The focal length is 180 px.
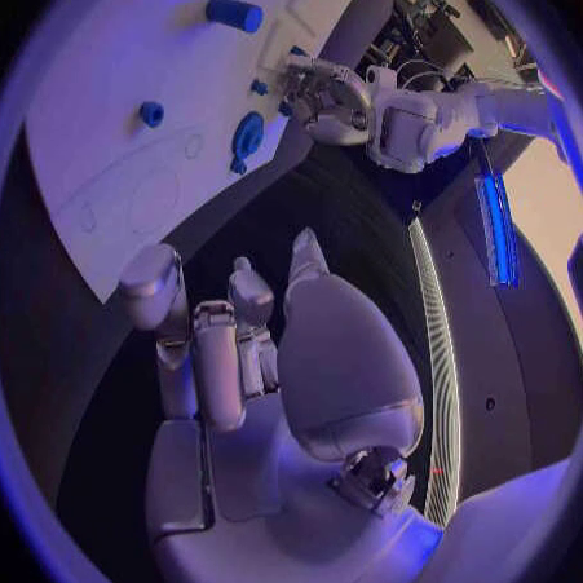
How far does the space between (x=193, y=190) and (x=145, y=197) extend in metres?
0.078

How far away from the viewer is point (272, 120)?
0.831ft

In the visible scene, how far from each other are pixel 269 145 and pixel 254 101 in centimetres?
14.2

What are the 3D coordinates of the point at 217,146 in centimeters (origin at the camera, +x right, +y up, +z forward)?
(-9.4, 14.8, 18.2)

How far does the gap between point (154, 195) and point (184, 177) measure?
4.2 centimetres

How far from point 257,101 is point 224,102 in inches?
2.84

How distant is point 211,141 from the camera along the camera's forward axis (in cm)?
16.5

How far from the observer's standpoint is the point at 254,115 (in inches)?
7.47

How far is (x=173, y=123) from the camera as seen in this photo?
0.102m

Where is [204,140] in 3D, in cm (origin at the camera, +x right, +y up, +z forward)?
(-9.8, 13.6, 15.3)

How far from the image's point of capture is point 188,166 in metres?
0.155

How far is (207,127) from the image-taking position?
0.471 feet

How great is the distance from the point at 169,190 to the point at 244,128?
117mm

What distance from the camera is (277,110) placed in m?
0.242

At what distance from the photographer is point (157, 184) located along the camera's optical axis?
0.128 meters

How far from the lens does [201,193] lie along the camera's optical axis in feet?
0.694

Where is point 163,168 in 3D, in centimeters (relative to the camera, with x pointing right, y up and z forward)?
(-12.3, 9.4, 12.5)

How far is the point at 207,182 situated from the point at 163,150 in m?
0.103
